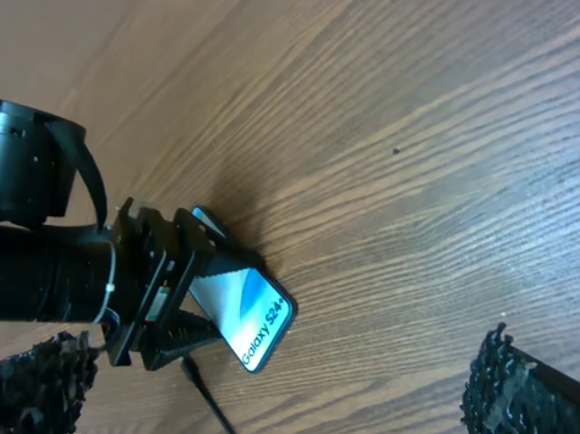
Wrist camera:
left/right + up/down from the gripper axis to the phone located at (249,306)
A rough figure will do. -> The in-plane displacement from the gripper axis to the phone located at (249,306) amounts to 0.03 meters to the left and 0.14 meters down.
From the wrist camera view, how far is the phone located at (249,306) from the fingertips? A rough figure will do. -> Right now, the phone located at (249,306) is 0.25 meters from the gripper tips.
